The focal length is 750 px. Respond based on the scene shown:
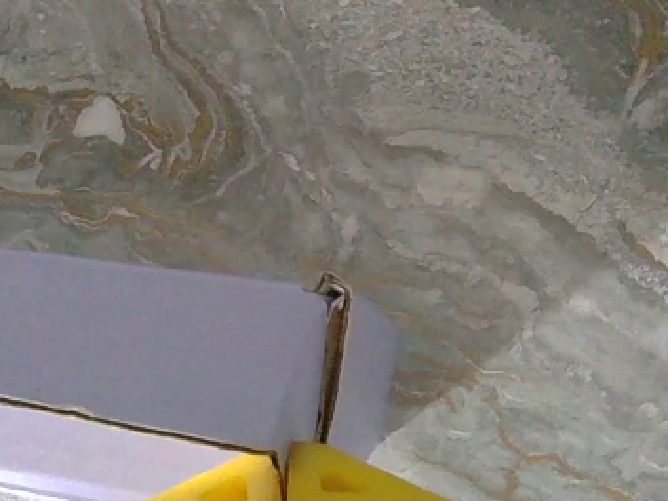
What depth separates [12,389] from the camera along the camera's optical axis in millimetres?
110

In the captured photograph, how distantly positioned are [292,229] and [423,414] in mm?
76

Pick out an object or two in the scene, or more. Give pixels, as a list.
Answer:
- box [6, 322]

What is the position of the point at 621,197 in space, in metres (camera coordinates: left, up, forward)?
(-0.093, 0.018, 0.250)

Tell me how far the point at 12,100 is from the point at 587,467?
24.6 cm

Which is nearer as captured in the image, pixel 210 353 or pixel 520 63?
pixel 210 353

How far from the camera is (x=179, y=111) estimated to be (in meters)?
0.274

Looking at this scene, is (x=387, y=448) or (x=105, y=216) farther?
(x=105, y=216)

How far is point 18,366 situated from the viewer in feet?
0.373

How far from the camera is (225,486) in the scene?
0.272 feet

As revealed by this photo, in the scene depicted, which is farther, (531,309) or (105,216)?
(105,216)

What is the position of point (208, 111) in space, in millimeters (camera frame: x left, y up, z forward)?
(47, 52, 272)

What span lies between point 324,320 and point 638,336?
158mm

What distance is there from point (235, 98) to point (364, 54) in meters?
0.050

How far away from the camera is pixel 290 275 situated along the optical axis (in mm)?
260

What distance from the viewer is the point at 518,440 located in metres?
0.244

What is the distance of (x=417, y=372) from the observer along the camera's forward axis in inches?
9.87

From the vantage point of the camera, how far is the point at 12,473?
11.7 cm
